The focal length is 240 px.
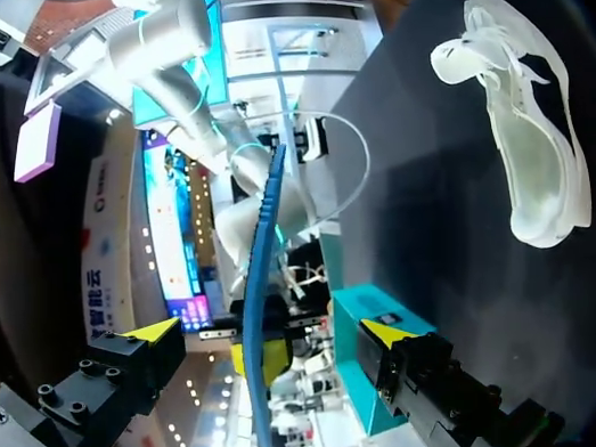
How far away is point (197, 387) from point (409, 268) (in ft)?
24.172

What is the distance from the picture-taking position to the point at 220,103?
1298 mm

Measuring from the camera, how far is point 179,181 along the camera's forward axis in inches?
226.53

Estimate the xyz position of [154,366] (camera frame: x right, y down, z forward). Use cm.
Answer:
(-5.2, 5.3, 6.6)

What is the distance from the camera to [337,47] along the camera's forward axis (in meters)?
2.135

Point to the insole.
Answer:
[263,240]

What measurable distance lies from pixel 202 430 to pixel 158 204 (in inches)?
260.35

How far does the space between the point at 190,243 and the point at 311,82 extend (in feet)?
16.382

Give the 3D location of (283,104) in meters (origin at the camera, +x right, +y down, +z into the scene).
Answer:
(-0.115, -1.123, 2.078)

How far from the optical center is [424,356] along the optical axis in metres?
0.065

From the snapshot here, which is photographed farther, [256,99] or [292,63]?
[256,99]

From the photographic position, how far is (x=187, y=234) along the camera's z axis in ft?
19.664

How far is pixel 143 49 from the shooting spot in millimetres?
247

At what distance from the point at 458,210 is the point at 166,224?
21.785 feet

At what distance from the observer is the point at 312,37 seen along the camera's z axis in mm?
2473

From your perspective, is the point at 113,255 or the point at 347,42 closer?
the point at 347,42

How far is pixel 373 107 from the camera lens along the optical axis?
56.8 cm

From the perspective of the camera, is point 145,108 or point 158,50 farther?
point 145,108
